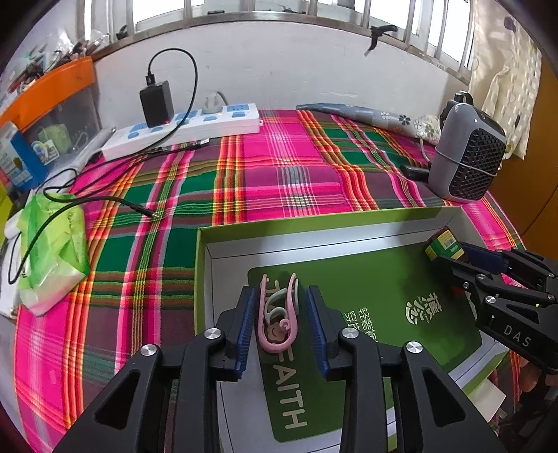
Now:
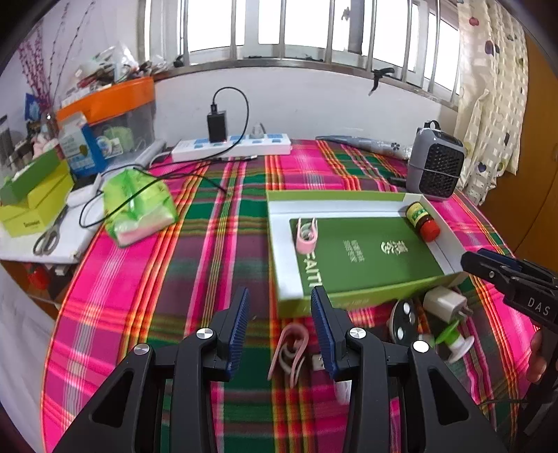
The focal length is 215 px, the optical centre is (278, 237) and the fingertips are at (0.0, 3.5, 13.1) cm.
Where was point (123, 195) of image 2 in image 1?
[28, 240]
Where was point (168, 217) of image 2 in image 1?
[73, 274]
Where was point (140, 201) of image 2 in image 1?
[36, 256]
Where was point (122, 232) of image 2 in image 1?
[28, 306]
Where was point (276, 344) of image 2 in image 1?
out of view
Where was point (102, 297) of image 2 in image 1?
[38, 385]
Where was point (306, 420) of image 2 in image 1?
out of view
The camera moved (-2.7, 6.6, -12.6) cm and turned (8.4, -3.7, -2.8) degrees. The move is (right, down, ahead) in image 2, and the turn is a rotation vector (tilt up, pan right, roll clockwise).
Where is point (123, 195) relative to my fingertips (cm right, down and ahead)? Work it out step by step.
In image 1: (28, 240)
Lens distortion: too large to triangulate
Depth by eye ~ 24.6 cm
Right of the camera ~ -22.1 cm
Down from the camera ~ -6.0 cm
From the fingertips = (right, down, depth) - fingertips = (-22.1, -6.0, 24.6) - (0.0, 3.5, 13.1) = (-22.1, -9.5, 11.5) cm
Between the fingers? no
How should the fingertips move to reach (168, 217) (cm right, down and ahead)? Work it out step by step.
In image 1: (73, 274)
Lens distortion: too large to triangulate
Depth by eye ~ 24.8 cm
Right of the camera ~ -14.0 cm
Down from the camera ~ -2.5 cm
From the fingertips = (right, down, depth) - fingertips = (-14.0, -2.5, 24.8) - (0.0, 3.5, 13.1) = (-14.0, -6.0, 11.7) cm
Between the fingers? no
